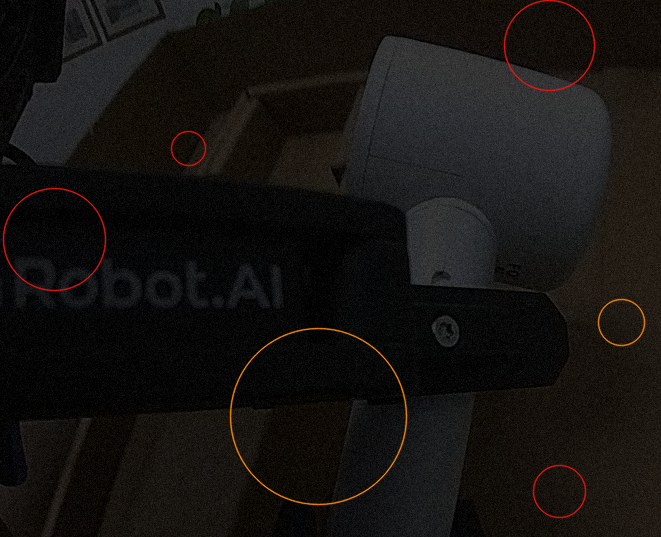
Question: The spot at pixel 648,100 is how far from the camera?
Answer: I'd say 26.3 centimeters.

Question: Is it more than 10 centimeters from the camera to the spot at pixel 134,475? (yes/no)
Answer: Yes.

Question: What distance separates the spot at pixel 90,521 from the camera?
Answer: It's about 19.8 centimeters away.

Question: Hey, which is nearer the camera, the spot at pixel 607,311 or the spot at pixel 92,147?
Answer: The spot at pixel 607,311 is closer to the camera.

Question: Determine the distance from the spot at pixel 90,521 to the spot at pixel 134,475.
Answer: Around 2.8 centimeters.

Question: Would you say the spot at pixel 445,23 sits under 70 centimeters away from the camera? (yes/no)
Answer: Yes.

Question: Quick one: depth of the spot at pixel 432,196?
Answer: About 12.2 centimeters from the camera.

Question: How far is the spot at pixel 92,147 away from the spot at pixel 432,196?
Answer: They're about 26.0 centimeters apart.

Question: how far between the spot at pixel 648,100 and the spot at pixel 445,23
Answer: Around 11.6 centimeters.

